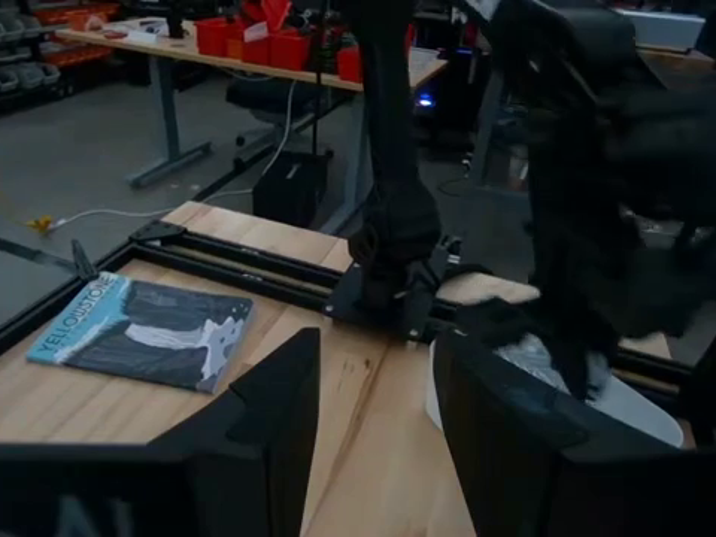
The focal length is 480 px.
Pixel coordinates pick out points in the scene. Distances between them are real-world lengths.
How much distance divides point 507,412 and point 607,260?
0.281 m

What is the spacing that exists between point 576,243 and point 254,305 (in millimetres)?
414

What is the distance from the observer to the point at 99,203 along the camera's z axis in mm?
2527

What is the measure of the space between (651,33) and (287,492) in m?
2.150

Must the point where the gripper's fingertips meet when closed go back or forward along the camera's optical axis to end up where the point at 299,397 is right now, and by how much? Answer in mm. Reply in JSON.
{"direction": "back", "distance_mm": 34}

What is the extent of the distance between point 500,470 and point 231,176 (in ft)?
9.803

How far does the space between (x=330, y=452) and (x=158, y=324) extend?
10.44 inches

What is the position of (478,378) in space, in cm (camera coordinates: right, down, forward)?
(2.0, 1.9, 8.2)

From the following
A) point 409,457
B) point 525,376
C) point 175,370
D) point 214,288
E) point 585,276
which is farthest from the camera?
point 214,288

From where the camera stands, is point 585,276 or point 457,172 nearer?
point 585,276

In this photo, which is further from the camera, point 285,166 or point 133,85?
point 133,85

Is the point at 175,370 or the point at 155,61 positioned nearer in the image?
the point at 175,370

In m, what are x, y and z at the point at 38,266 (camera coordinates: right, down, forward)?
(-1.391, -0.009, 2.031)

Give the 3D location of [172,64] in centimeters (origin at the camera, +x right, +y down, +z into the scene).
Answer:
(-105.8, -115.7, 270.3)

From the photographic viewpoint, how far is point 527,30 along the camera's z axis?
0.325 m

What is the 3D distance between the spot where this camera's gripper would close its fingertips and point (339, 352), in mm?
467

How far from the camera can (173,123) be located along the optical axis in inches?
112.14

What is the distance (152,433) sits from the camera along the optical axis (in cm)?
45.3

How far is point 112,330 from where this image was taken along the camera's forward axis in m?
0.553

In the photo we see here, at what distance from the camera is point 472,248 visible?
8.101ft

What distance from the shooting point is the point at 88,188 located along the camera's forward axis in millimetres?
2642

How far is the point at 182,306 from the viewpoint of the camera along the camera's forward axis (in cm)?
60.1

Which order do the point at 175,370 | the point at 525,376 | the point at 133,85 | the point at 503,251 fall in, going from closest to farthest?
1. the point at 525,376
2. the point at 175,370
3. the point at 503,251
4. the point at 133,85

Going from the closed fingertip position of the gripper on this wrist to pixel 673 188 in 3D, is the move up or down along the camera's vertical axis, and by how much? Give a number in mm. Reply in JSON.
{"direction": "up", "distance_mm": 64}

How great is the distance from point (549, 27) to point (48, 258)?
91.43 inches

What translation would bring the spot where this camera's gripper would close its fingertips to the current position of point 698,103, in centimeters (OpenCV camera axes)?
(17.9, -10.9, 15.7)

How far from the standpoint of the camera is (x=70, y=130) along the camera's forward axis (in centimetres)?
332.0
